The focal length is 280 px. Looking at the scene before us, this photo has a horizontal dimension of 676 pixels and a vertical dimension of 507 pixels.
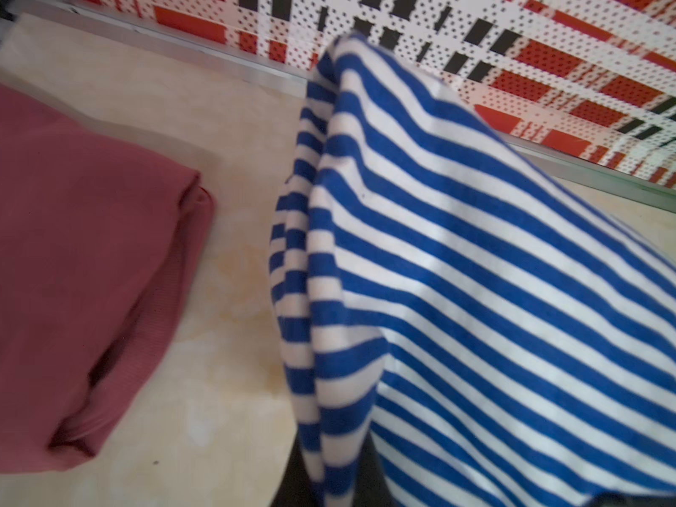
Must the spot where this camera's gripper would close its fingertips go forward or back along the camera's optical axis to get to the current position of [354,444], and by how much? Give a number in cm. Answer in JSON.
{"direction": "back", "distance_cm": 2.4}

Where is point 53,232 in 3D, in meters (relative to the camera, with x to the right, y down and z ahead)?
(-0.162, -0.011, 0.157)

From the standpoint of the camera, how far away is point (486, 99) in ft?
1.139

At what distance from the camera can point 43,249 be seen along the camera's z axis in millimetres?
153

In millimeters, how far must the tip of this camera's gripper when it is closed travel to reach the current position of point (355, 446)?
26

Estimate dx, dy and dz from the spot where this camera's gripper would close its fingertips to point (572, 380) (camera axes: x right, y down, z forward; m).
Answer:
(0.083, -0.010, 0.005)

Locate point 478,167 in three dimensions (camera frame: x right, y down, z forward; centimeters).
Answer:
(4.7, -2.7, 9.7)

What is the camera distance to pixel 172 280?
181mm

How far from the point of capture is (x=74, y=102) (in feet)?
0.700

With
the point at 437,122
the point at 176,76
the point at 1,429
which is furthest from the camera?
the point at 176,76

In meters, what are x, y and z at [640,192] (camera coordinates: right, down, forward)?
(0.424, -0.081, 0.410)

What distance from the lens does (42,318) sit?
14.3 centimetres

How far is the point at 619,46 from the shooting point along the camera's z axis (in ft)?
0.931

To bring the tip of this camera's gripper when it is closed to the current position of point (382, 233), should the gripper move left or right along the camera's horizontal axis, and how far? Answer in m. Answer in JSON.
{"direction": "right", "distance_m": 0.018}

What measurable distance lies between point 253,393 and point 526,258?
0.172 m

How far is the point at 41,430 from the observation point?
128 mm

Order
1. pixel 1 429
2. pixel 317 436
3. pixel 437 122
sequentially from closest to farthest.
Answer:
1. pixel 317 436
2. pixel 437 122
3. pixel 1 429

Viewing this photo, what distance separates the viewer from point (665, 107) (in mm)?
341

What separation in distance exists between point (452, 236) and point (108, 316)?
17.7 centimetres

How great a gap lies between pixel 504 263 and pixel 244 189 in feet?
0.634

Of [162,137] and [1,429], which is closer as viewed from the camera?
[1,429]

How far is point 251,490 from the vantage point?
17.2 centimetres

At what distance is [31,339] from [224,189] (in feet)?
0.454

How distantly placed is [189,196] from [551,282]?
0.195 meters

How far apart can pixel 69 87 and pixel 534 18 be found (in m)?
0.405

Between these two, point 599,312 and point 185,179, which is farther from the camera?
point 185,179

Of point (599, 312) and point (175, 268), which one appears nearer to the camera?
point (599, 312)
